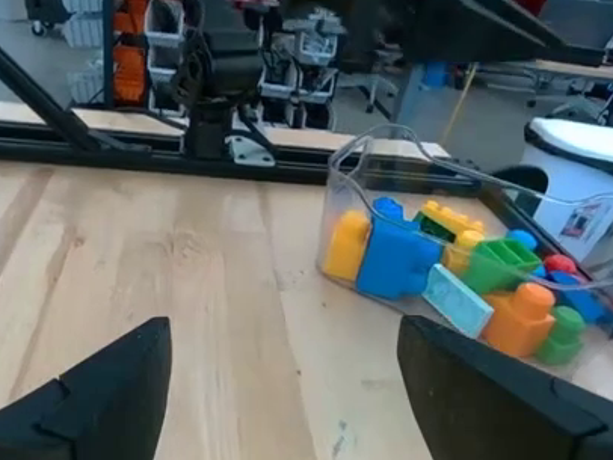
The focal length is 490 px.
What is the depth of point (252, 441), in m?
0.30
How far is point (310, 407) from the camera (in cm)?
32.8
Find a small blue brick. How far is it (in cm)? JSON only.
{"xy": [456, 302], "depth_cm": 40.7}
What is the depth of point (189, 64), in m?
0.53
